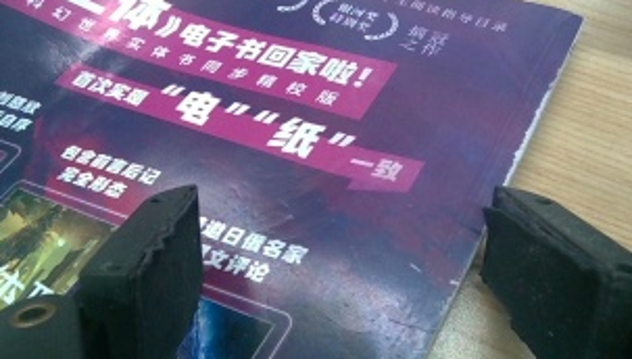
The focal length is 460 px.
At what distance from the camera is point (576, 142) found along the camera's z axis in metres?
0.12

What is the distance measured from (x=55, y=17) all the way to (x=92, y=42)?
0.056ft

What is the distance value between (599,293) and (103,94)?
0.437 feet

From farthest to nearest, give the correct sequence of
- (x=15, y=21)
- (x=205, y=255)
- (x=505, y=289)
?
(x=15, y=21)
(x=205, y=255)
(x=505, y=289)

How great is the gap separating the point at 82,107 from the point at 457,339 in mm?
121

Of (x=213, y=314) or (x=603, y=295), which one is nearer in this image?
(x=603, y=295)

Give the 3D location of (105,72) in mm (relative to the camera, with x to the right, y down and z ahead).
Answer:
(-66, -33, 140)

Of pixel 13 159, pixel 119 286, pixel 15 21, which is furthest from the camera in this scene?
pixel 15 21

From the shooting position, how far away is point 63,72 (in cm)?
14.0

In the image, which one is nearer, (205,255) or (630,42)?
(205,255)

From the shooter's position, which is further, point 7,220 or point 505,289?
point 7,220

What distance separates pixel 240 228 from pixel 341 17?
78mm

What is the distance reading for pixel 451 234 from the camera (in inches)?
4.00

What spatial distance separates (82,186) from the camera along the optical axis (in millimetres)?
119

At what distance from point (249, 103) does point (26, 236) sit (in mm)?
68

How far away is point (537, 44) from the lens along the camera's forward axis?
0.13 m

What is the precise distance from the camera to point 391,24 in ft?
0.47

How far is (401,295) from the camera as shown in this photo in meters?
0.10

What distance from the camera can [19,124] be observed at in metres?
0.13

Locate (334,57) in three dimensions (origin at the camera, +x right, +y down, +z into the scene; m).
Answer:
(0.006, -0.036, 0.137)

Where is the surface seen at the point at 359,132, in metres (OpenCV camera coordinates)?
(0.012, -0.012, 0.121)

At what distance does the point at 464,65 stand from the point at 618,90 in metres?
0.04

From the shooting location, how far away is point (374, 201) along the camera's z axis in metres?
0.11
